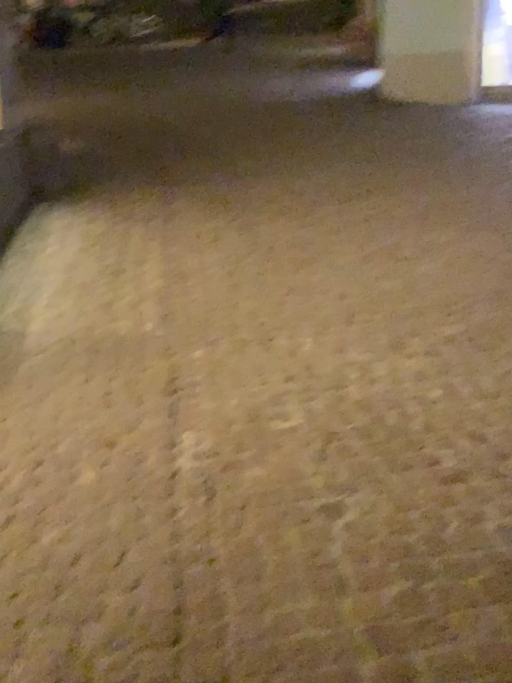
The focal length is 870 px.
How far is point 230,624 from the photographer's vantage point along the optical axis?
198 cm

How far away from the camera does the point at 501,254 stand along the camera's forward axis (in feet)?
14.7

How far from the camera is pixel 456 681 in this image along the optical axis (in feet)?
5.81

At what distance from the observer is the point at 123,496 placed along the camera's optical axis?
8.14ft

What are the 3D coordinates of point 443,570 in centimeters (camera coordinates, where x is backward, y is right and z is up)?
(-210, 46, -56)

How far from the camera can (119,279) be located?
4.25 meters

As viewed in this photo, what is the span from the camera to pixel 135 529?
233 centimetres

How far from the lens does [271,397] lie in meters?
3.05

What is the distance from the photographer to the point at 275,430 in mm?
2826

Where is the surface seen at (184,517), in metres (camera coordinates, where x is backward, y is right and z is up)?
(-2.38, -0.19, -0.48)

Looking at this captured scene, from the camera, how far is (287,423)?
9.43 ft

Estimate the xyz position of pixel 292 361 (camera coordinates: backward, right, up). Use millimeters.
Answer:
(-3331, 138, -76)

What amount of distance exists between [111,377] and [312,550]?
1.28m

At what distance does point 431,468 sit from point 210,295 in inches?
68.8
